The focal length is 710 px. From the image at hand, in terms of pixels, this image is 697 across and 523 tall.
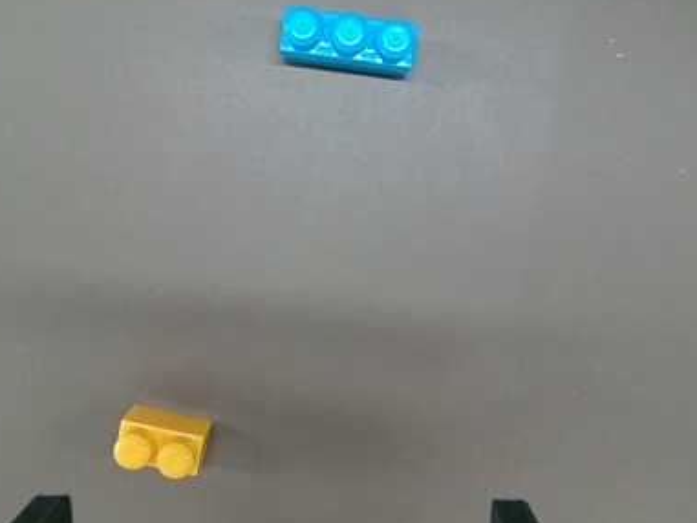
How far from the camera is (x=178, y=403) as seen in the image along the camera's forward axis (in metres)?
0.56

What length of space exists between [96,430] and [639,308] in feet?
1.44

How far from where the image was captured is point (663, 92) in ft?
1.80

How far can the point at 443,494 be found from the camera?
1.885ft

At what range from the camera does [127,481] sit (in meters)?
0.56

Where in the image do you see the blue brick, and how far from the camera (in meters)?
(346, 39), 0.479 meters

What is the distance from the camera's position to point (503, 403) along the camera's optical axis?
56.9cm

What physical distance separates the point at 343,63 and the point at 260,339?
0.717 feet

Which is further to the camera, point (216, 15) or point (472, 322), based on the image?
point (472, 322)

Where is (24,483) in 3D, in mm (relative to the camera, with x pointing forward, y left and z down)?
(558, 258, 177)

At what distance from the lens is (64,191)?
53.4 centimetres

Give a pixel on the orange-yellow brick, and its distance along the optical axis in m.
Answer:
(163, 443), 0.517 m

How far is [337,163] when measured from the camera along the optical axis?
54.2cm

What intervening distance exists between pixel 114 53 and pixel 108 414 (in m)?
0.28

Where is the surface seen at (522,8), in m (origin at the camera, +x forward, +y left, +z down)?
(0.535, -0.131, -0.192)

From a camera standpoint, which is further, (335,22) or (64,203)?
(64,203)

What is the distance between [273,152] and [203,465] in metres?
0.25

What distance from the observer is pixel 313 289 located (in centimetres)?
55.1
